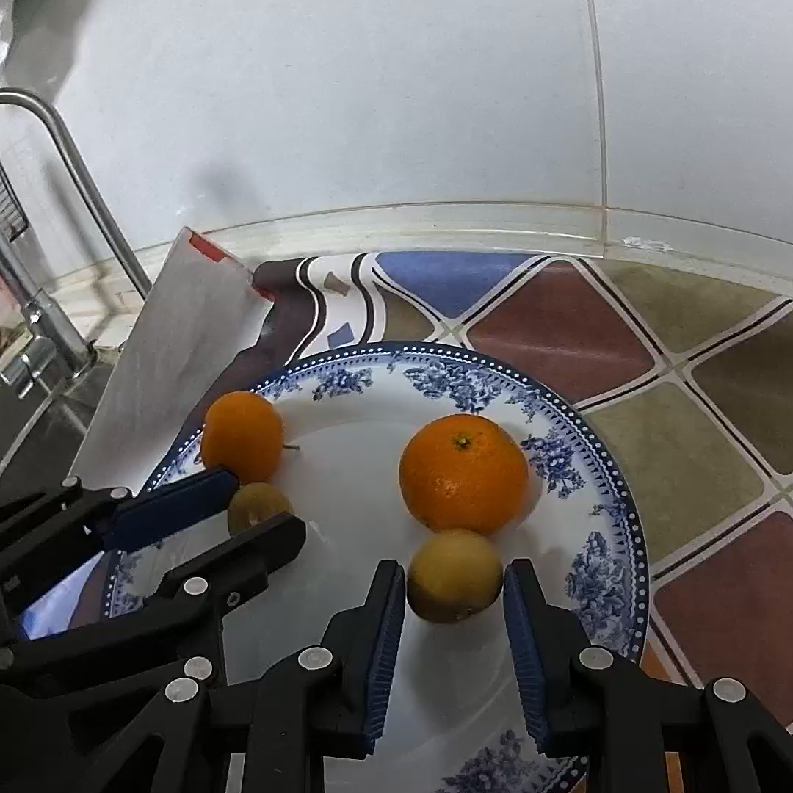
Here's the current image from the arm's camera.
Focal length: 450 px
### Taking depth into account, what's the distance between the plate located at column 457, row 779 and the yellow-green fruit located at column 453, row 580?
about 6.0 cm

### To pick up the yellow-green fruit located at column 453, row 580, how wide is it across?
about 2.4 cm

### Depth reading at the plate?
about 10.2 cm

